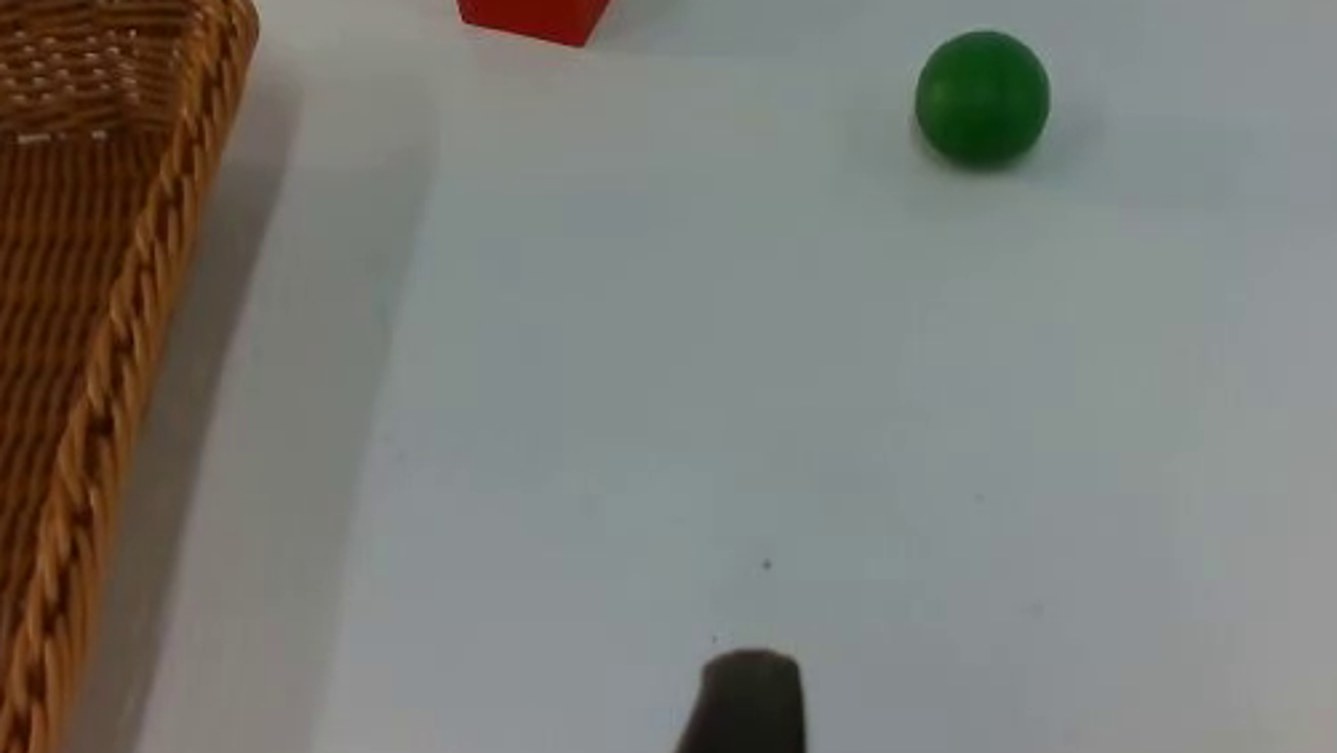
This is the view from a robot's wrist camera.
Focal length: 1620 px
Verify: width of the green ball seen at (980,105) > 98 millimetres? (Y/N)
N.
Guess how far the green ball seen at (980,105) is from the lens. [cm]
51.4 centimetres.
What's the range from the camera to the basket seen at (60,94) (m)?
0.533 metres.
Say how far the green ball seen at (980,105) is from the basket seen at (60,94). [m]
0.298 metres.
